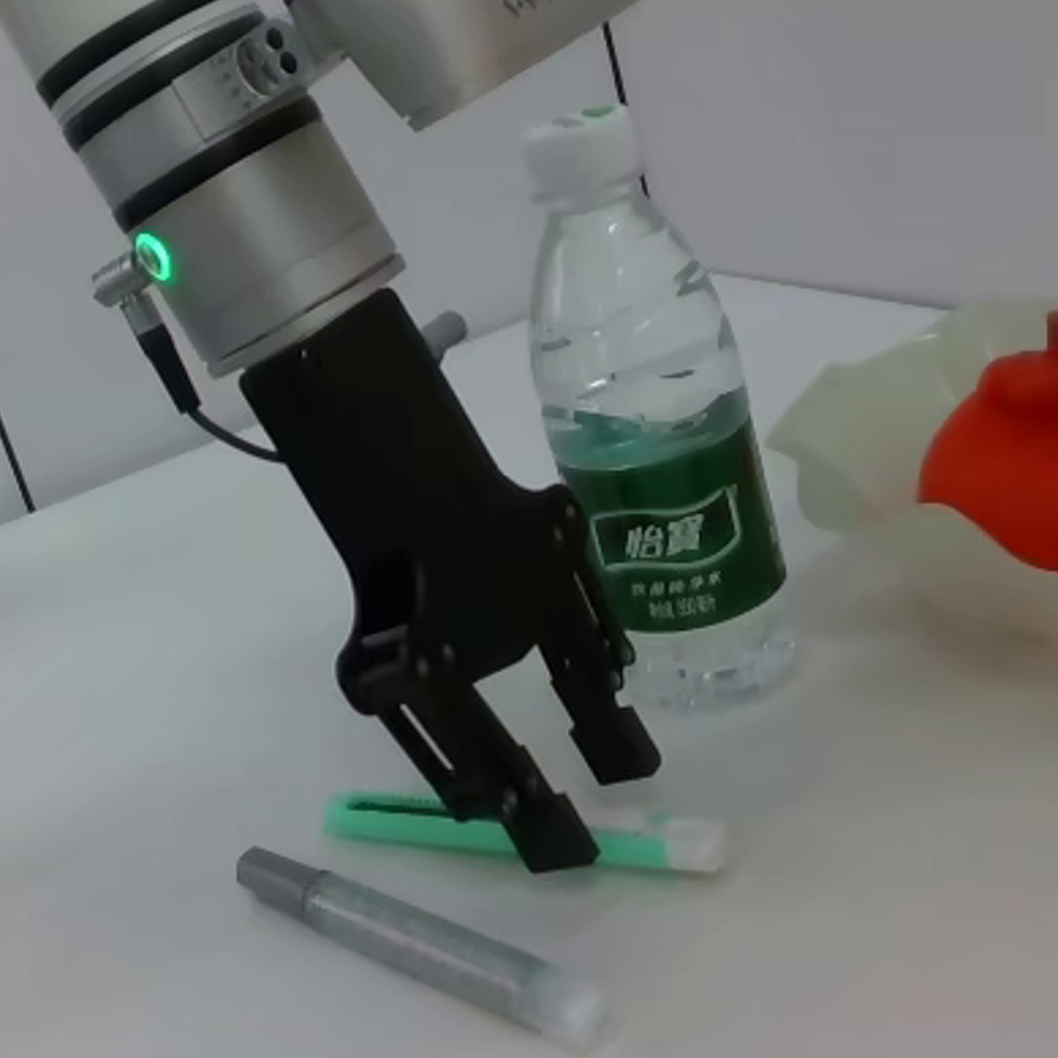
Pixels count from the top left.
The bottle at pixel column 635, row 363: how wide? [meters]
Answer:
About 0.057 meters
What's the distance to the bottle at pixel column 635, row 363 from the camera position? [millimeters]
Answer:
About 459 millimeters
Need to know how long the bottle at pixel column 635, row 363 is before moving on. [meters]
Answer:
About 0.179 meters
